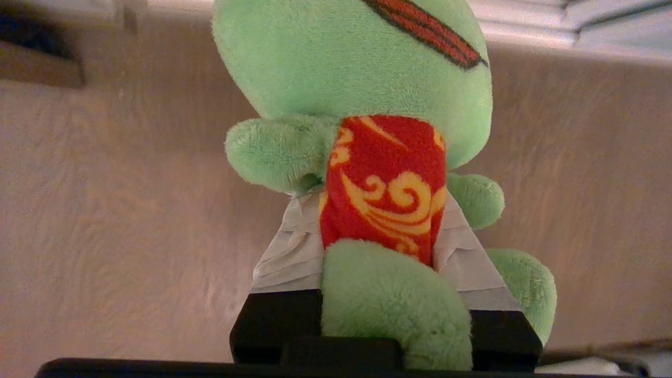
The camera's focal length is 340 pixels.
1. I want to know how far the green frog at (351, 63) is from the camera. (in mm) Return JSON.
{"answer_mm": 83}
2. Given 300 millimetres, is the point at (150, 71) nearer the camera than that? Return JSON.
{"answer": false}
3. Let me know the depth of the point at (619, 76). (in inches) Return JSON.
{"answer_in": 30.7}
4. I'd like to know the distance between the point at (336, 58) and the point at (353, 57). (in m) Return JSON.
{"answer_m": 0.004}
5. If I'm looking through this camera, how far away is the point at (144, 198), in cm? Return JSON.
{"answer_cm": 61.8}
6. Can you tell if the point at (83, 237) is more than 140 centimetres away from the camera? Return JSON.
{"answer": false}
